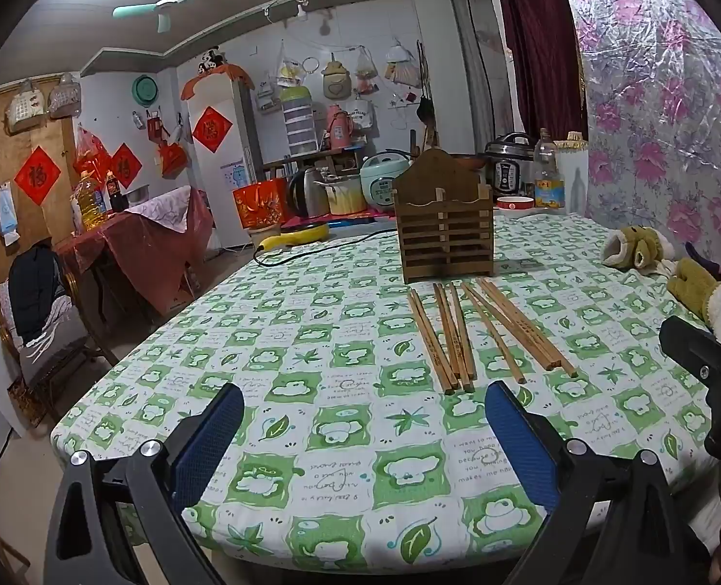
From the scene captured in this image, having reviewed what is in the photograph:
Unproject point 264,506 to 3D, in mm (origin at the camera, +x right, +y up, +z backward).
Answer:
(-58, -126, -136)

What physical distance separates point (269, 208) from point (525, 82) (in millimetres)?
1826

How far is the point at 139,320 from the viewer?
170.2 cm

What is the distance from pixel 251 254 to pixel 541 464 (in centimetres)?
263.8

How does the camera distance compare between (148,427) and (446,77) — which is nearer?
(148,427)

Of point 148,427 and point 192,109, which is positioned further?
point 192,109

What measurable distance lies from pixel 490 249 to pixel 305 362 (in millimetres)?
309

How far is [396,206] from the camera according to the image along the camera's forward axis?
403mm

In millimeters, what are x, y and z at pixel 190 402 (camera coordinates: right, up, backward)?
(-159, -101, -231)

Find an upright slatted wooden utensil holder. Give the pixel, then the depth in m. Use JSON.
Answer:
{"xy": [444, 229], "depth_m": 0.408}

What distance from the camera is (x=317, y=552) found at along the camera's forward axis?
108 mm

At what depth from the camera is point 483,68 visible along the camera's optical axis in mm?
1719

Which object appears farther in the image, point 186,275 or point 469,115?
point 469,115

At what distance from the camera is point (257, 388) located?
249mm

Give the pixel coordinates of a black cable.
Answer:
(316, 251)

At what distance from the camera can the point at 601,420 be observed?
14.5 centimetres

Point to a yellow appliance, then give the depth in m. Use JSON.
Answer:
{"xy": [297, 237], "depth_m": 0.834}

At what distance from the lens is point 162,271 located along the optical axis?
1.46m

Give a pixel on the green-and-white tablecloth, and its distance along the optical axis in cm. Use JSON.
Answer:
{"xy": [345, 432], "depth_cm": 19.2}

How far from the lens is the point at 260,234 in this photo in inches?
82.00

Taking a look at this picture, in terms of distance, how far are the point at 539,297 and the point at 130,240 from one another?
168.1 cm
